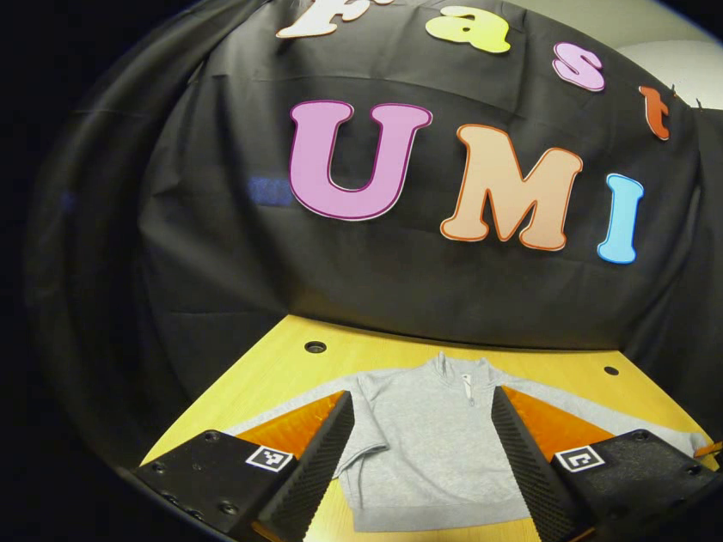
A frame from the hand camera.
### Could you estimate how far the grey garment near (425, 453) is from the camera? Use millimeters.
About 328 mm from the camera.

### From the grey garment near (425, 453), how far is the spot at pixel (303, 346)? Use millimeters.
Somewhere around 408 mm.

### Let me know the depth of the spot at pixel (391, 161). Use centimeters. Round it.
57 cm.

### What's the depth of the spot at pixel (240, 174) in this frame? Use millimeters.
629 mm or so.

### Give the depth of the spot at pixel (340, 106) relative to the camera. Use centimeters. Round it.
It's about 54 cm away.

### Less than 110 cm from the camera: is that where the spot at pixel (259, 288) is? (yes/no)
Yes

